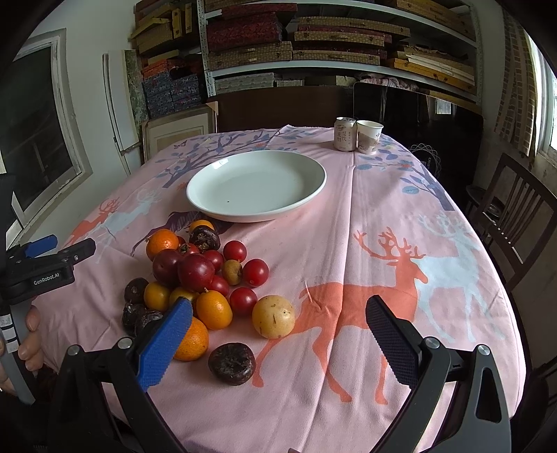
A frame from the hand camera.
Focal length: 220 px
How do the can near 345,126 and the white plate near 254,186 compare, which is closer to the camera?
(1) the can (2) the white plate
(2)
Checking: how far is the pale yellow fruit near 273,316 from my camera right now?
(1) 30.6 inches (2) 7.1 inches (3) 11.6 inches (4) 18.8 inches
(2)
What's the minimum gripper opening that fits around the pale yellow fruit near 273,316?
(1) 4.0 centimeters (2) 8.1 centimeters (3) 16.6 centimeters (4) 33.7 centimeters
(1)
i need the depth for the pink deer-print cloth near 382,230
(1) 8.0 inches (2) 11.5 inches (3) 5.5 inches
(2)
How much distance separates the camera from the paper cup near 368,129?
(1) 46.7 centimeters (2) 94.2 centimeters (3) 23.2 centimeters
(1)
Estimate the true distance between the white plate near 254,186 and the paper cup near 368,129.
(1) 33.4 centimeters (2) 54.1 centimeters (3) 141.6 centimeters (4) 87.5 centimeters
(1)
